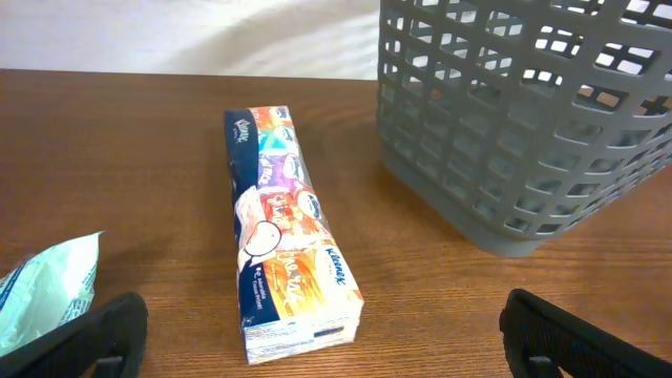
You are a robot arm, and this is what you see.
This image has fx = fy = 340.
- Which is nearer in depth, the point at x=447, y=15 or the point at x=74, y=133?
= point at x=447, y=15
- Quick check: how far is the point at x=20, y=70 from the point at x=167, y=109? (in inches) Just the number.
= 11.0
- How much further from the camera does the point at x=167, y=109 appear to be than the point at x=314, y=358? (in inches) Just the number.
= 9.7
